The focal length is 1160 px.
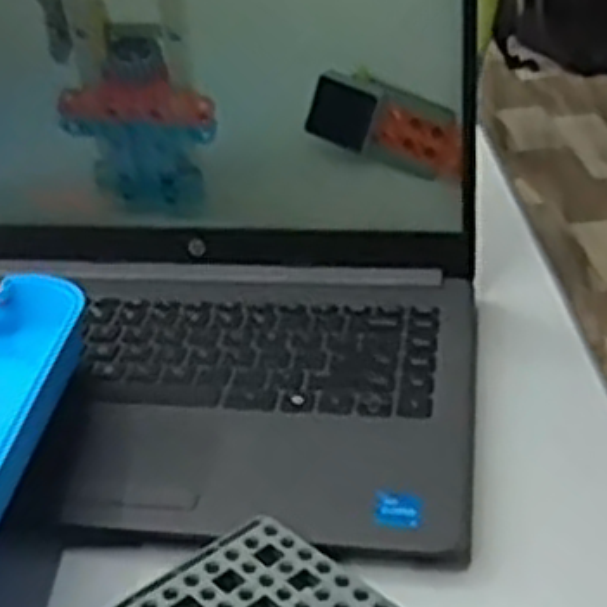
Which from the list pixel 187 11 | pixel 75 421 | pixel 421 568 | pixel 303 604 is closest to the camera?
pixel 303 604

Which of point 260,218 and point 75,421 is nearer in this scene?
point 75,421

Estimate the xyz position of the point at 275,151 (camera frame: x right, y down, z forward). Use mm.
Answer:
(-16, -86, 650)

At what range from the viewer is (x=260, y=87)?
635mm

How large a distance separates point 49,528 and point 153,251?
0.227 meters

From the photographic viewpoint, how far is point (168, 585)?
0.439 meters

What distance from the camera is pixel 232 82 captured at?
2.088 ft

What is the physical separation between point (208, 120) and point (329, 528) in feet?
0.850

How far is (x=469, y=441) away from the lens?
53.7cm

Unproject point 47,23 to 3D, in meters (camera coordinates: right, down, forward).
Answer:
(-0.144, -0.158, 0.636)

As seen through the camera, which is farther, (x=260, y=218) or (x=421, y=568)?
(x=260, y=218)

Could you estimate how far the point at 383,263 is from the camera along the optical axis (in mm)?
670

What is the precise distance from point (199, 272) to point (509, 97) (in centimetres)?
203.7

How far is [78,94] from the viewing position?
0.650m

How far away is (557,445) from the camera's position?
0.531 metres

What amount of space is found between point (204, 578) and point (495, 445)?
0.159m

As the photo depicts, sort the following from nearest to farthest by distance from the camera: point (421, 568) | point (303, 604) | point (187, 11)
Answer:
point (303, 604), point (421, 568), point (187, 11)

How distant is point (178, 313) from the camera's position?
2.102ft

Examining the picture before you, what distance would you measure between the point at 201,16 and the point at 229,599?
0.327 meters

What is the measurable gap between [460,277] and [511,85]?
203.2cm

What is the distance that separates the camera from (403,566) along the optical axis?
478 mm

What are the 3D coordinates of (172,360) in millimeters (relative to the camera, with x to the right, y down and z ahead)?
(-68, 29, 600)

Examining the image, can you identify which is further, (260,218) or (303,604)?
(260,218)
